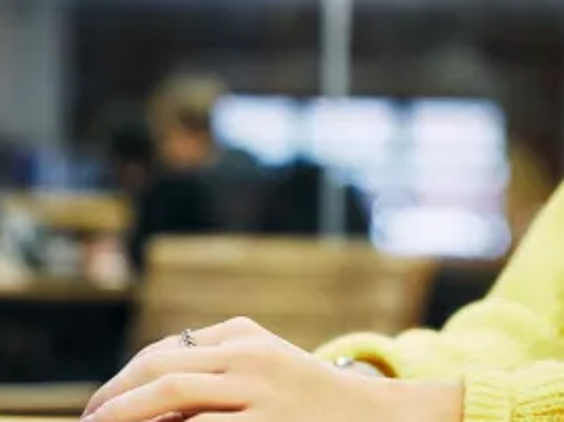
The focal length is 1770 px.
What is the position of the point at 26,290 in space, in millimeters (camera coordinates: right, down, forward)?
(-818, 254, 5640)

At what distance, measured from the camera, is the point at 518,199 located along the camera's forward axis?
33.0ft

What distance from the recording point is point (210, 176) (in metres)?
6.51

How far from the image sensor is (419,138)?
1460 centimetres

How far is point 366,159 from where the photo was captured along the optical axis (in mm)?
13828

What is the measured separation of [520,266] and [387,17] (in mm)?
13930

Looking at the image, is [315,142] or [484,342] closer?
[484,342]

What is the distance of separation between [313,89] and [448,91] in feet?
3.84

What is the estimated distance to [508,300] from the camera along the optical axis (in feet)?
4.74

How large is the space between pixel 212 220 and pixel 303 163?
507 mm

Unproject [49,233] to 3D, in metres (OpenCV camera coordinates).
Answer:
(-1.00, 0.10, 7.55)

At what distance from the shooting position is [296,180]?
22.1ft

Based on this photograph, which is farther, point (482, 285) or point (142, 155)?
point (142, 155)

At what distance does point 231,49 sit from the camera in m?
15.5

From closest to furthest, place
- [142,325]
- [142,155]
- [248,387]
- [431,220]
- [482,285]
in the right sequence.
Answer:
[248,387], [142,325], [482,285], [142,155], [431,220]

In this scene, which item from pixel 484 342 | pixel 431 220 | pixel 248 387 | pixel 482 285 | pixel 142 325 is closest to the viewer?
pixel 248 387

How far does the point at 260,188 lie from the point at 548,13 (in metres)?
8.94

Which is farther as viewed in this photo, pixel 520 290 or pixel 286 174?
pixel 286 174

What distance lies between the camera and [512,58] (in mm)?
15565

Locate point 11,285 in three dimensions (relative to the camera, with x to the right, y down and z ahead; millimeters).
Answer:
(-876, 243, 5707)

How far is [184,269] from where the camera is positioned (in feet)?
14.7

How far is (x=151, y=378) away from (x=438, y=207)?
12.8 m

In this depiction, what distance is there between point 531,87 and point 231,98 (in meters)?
2.65
